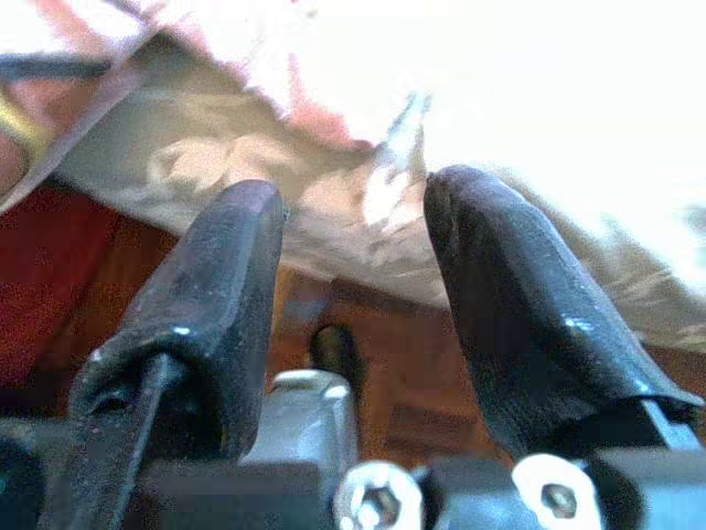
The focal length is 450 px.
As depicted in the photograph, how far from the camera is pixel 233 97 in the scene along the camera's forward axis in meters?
0.249

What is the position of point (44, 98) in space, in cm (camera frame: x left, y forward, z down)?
(14.4, 21.0, -7.7)

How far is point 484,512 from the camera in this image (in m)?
0.048

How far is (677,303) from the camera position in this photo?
0.952ft

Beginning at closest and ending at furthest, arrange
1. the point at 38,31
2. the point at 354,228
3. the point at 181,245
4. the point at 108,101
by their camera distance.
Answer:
the point at 181,245, the point at 38,31, the point at 108,101, the point at 354,228

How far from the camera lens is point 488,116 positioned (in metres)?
0.252

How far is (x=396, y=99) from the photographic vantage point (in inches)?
9.68

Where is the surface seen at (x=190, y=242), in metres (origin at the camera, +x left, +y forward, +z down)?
(0.024, 0.067, -0.003)

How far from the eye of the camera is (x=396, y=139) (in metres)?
0.258

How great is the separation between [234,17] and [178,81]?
0.172 ft

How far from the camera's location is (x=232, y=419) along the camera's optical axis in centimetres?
6.3

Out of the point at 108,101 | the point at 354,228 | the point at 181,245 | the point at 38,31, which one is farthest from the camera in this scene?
the point at 354,228

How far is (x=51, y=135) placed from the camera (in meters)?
0.222

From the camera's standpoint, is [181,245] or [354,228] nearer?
[181,245]

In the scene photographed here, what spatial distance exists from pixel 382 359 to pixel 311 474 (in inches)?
25.18

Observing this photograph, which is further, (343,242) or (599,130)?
(343,242)

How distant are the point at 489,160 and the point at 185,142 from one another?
0.182 metres

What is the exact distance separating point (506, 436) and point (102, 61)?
0.778 ft

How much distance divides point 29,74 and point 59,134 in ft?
0.106

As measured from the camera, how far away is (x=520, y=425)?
6.6cm

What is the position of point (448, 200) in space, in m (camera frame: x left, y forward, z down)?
(-0.020, 0.089, -0.012)

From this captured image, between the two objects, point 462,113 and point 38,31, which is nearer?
point 38,31

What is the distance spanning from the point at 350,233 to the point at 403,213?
1.68 inches
